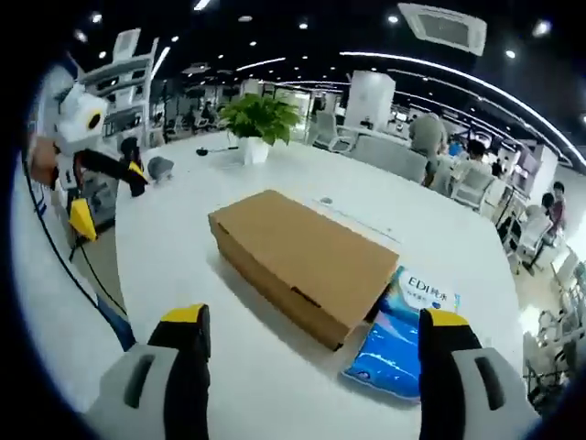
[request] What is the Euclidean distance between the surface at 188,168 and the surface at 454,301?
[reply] About 108.6 cm
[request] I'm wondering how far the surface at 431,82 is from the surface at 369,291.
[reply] About 544.2 cm
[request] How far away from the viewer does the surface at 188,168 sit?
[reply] About 81.1 cm
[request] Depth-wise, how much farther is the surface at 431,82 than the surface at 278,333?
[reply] About 274.5 cm
